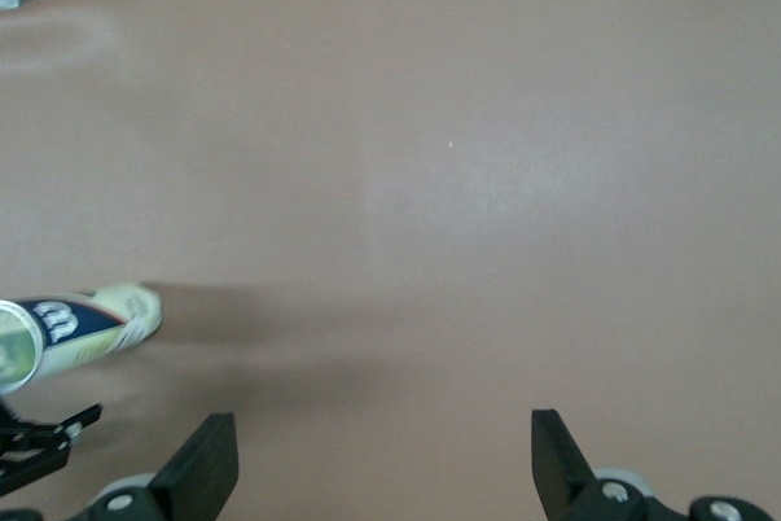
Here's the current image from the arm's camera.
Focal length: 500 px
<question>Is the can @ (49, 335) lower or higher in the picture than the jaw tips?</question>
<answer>higher</answer>
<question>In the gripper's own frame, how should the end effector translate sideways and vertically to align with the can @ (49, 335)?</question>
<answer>31.0 centimetres to the left; 5.8 centimetres down</answer>
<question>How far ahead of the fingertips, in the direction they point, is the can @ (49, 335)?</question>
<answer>27.0 centimetres</answer>
